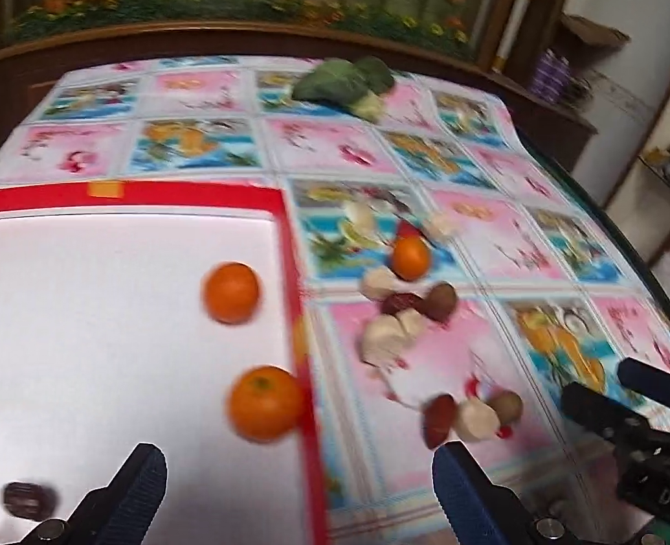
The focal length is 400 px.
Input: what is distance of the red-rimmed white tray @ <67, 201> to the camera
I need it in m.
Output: around 0.249 m
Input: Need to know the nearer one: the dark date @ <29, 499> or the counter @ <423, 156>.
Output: the dark date
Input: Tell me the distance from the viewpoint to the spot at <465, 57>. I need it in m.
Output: around 1.351 m
